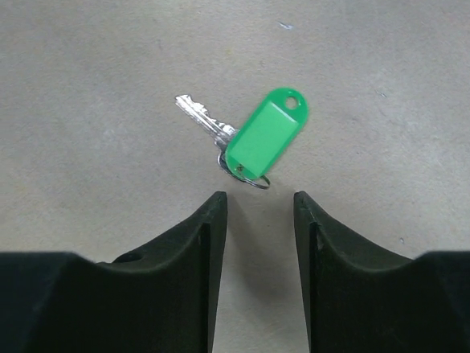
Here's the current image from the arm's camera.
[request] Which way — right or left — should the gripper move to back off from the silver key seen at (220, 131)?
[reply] right
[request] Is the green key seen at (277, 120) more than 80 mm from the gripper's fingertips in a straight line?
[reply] no
